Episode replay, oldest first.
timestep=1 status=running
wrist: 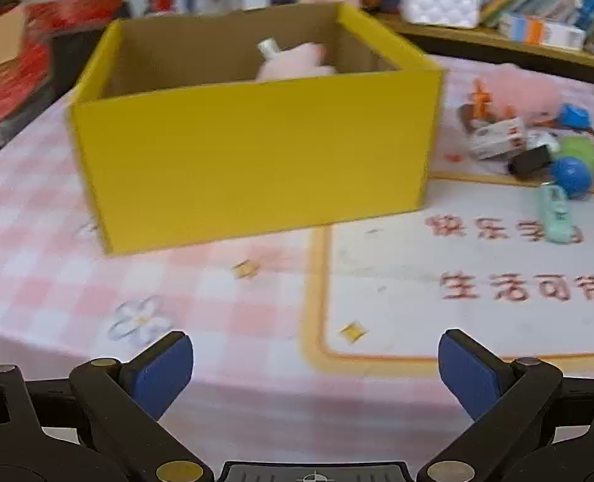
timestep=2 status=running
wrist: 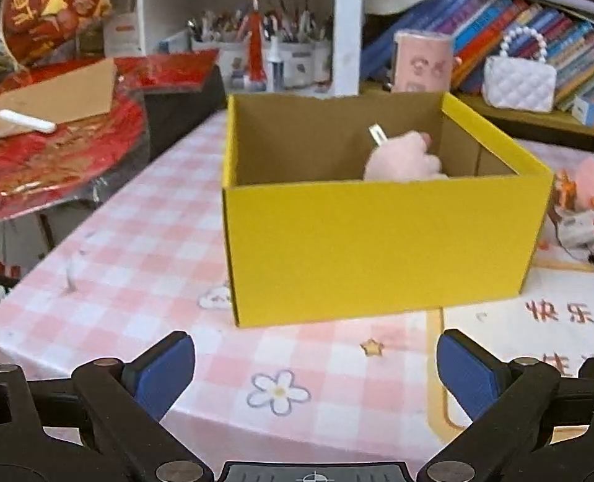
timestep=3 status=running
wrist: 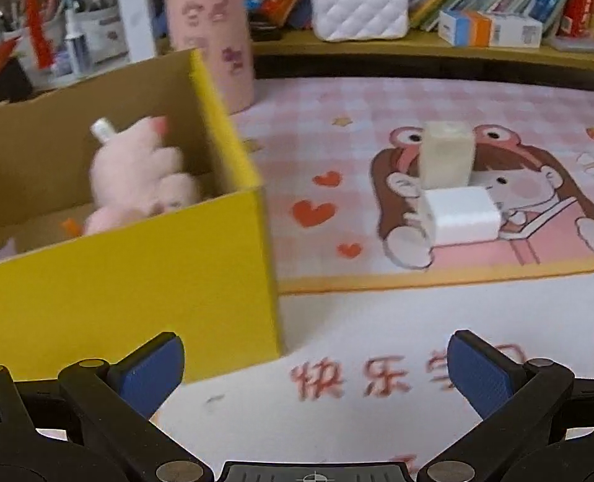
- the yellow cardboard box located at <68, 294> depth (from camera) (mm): 179
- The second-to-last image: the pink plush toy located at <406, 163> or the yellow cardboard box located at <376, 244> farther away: pink plush toy
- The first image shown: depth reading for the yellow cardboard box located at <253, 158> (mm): 282
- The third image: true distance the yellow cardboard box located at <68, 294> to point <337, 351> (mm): 148
